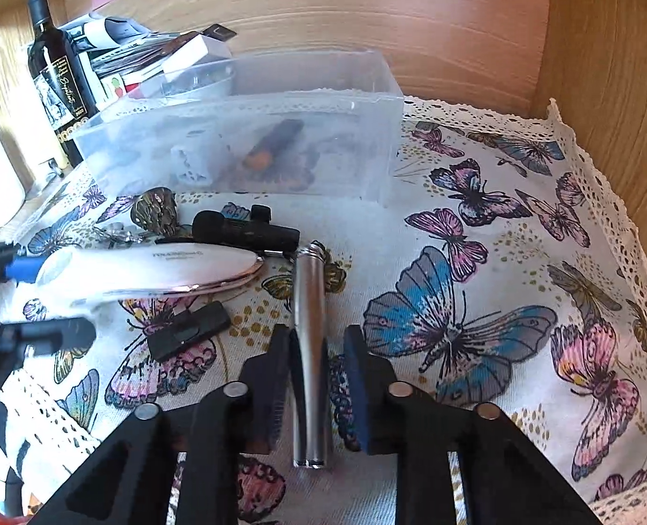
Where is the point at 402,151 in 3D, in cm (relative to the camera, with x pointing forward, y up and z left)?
(22.9, 9.4, -6.8)

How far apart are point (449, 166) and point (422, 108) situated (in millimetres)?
113

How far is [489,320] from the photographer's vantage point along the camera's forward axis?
0.411ft

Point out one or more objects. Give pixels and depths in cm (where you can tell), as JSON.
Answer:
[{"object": "silver metal tube", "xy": [308, 352], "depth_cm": 11.0}, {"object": "clear plastic bin", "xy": [251, 107]}, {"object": "butterfly-clothed bench", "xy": [487, 282], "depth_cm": 14.3}]

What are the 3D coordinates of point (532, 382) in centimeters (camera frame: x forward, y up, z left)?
(8.6, -4.7, -8.3)

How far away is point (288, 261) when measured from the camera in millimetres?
158

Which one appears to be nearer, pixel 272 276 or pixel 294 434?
pixel 294 434

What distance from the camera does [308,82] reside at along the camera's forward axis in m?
0.275

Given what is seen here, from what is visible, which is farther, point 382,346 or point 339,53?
point 339,53

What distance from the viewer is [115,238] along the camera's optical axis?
0.578ft

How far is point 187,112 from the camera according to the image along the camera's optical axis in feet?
0.481

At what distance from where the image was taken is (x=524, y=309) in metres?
0.117

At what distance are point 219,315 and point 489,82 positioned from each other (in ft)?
1.348

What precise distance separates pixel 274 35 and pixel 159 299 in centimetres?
36.4

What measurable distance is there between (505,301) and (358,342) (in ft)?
0.282

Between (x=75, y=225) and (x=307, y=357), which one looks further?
(x=75, y=225)

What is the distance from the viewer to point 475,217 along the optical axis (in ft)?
0.580

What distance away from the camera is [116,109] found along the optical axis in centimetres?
20.2
